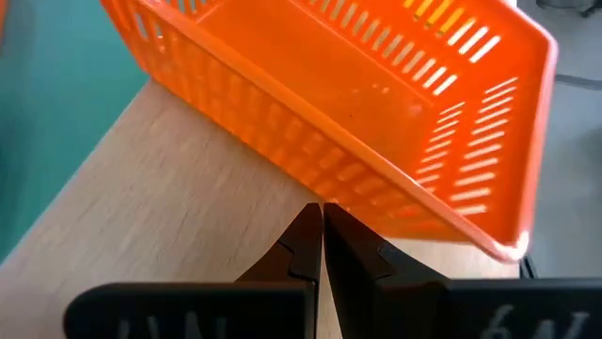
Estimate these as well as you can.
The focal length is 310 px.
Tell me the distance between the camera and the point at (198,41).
8.0 cm

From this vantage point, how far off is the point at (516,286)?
3.4 cm

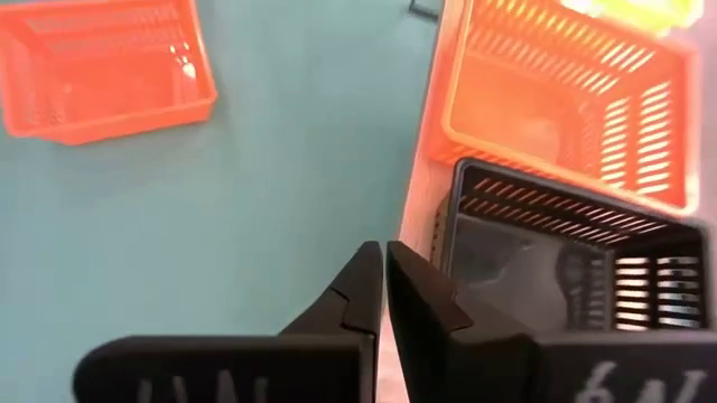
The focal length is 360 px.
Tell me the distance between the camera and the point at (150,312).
31.6 cm

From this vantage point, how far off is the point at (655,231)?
22.0 cm

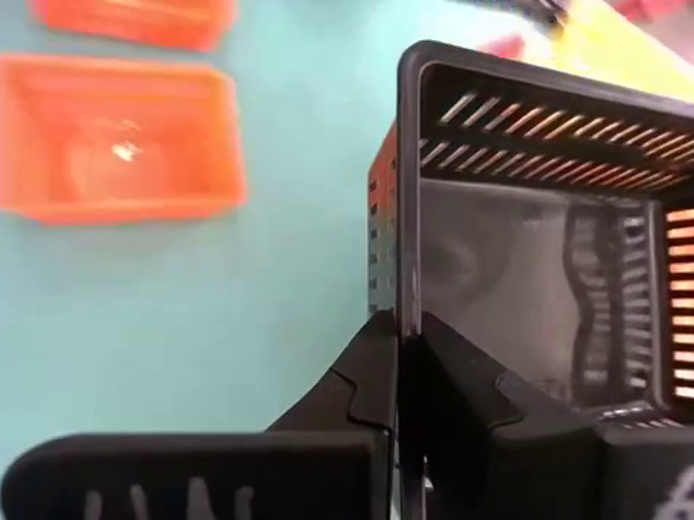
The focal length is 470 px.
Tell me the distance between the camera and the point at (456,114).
13.0 cm

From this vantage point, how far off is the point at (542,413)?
6.1 cm

